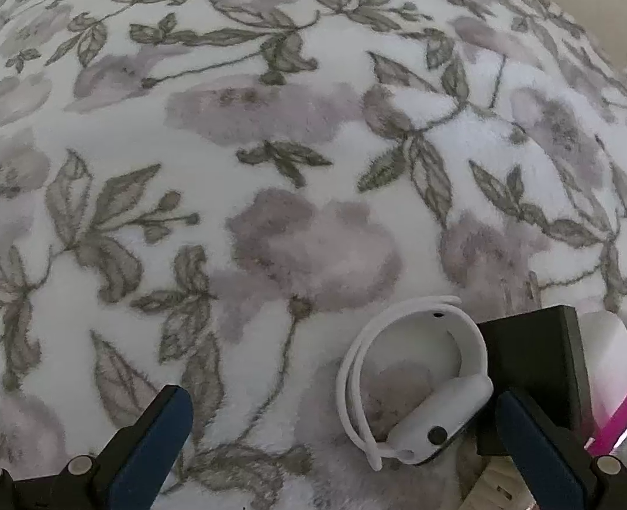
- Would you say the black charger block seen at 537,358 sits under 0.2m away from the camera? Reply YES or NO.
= YES
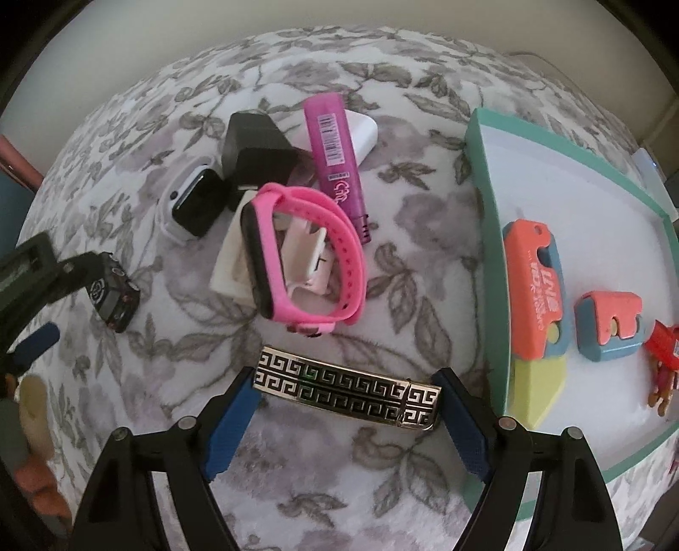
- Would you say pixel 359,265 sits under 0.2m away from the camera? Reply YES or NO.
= YES
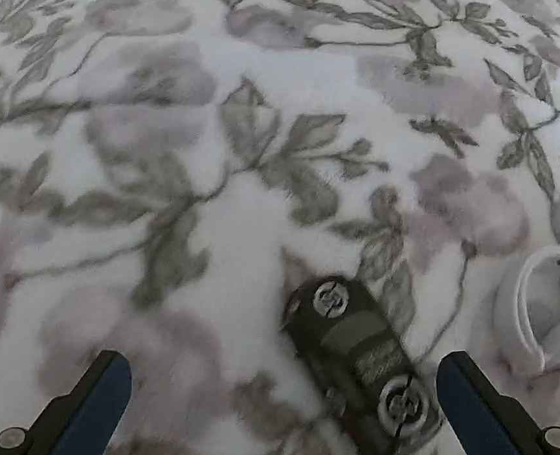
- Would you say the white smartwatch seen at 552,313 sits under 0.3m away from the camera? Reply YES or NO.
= YES
